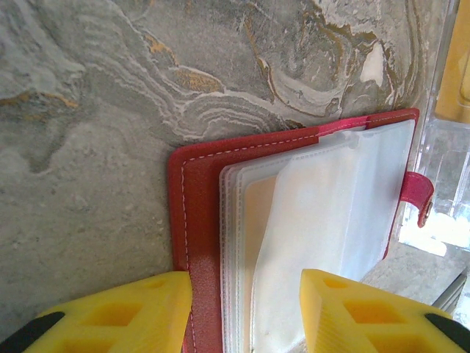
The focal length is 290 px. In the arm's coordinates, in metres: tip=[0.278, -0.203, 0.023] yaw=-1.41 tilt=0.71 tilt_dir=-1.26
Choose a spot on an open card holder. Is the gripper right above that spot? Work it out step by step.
Open card holder: at (194, 213)
Where the gripper would land: (235, 280)
Gap right in the picture ≈ -0.011 m
Gap up in the picture ≈ 0.027 m
Picture right, in the arm's axes = (cos(yaw), sin(yaw)) = (cos(-1.41), sin(-1.41)) = (0.160, -0.987)
Picture up, in the arm's axes = (-sin(yaw), cos(yaw)) = (0.987, 0.160)
Move = gap right × picture right + gap up × picture up = -0.011 × (0.160, -0.987) + 0.027 × (0.987, 0.160) = (0.025, 0.015) m
Target = tip + move = (0.278, -0.203) + (0.025, 0.015) = (0.303, -0.188) m
Distance to move = √(0.025² + 0.015²) = 0.029 m
Lined up (within 0.02 m)? 0.029 ≥ 0.02, so no
